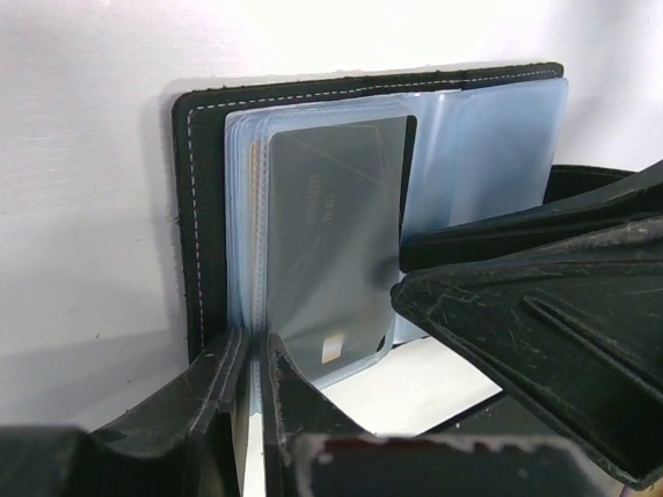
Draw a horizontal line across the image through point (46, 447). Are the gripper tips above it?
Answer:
Yes.
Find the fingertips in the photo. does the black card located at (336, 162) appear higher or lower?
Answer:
The black card located at (336, 162) is higher in the photo.
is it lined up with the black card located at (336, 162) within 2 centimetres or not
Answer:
No
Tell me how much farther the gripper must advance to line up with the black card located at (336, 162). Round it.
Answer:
Looks like 0.03 metres.
